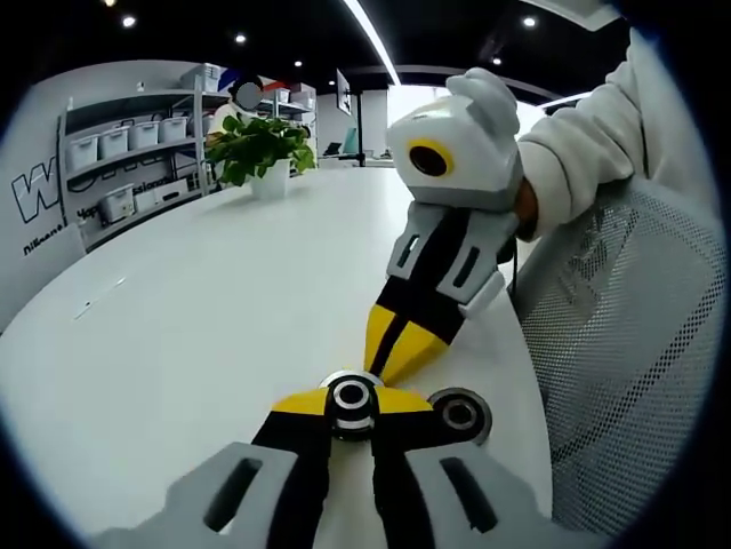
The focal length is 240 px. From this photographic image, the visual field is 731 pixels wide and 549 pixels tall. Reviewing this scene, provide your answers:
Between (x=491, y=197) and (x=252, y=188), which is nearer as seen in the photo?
(x=491, y=197)

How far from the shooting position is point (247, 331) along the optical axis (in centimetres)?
19.9

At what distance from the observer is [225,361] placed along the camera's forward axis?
0.544ft

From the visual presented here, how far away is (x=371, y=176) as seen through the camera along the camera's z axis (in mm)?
1125

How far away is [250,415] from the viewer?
0.128 meters

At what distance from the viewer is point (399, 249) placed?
6.77 inches

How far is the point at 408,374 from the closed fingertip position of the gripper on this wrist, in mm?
33

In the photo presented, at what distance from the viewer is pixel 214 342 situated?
184 mm

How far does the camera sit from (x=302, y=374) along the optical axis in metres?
0.161

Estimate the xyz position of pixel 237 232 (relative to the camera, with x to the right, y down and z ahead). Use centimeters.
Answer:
(-25.9, -9.8, 44.8)

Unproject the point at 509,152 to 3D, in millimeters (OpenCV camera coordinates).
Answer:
(85, -73, 107)

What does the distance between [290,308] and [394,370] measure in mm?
132

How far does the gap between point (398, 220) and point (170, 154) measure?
8.762 feet

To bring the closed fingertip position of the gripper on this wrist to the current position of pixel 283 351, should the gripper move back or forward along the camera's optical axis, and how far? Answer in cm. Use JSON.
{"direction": "forward", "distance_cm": 6.4}

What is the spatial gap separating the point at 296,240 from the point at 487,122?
338 millimetres

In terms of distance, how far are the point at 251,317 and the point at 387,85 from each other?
5870mm

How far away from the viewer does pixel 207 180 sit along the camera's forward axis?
196.0 centimetres

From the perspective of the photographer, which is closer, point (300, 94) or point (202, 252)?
point (202, 252)

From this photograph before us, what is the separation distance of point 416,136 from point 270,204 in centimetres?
65.0

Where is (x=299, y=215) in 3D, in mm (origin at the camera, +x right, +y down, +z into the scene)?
(-141, -146, 523)

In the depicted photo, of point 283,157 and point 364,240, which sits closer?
point 364,240

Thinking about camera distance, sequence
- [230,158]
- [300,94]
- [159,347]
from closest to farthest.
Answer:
[159,347] < [230,158] < [300,94]

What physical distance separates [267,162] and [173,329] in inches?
23.43

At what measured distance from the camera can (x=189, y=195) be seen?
5.878 feet

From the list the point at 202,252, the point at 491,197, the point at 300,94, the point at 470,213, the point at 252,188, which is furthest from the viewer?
the point at 300,94

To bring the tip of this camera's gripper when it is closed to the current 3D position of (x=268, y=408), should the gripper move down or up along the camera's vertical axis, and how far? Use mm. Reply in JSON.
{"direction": "down", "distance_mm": 25}

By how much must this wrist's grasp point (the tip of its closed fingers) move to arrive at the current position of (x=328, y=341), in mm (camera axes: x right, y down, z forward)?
(-31, -9, 75)
